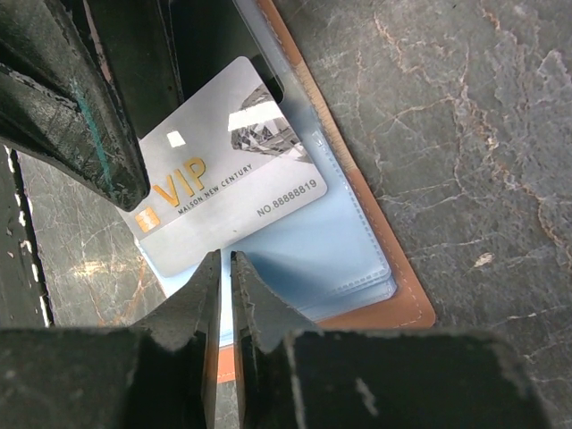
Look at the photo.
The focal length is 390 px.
Question: distance from fingertips to the grey credit card? I need it in meters. Roughly is fine. Number only.
Answer: 0.03

